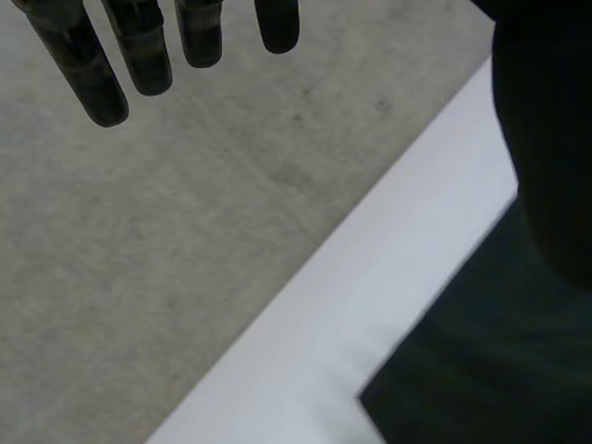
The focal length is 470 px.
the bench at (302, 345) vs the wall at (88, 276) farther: the wall
